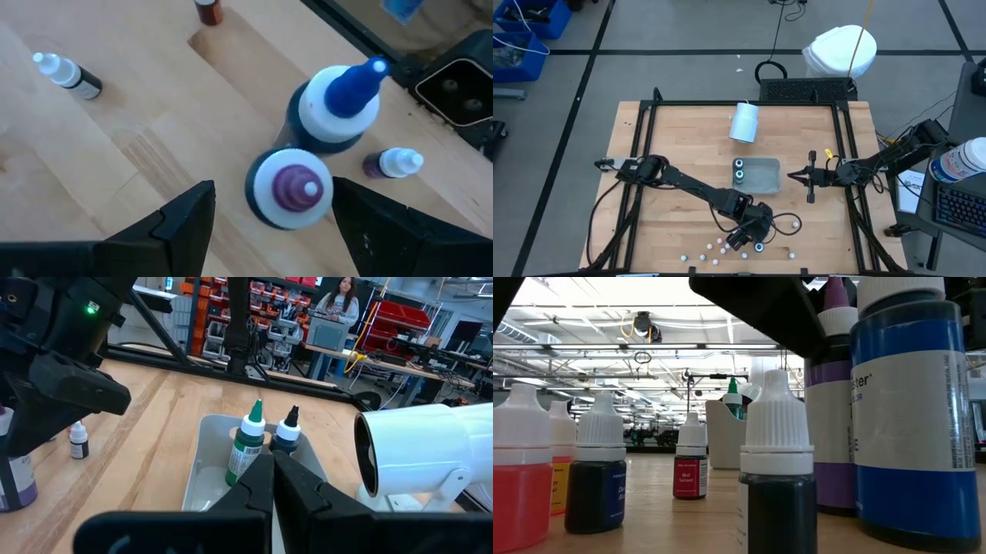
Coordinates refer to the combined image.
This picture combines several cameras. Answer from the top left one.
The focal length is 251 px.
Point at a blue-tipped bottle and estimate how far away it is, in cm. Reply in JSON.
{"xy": [339, 104], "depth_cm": 7.4}
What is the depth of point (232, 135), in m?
0.171
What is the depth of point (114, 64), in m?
0.182
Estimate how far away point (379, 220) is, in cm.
7.3
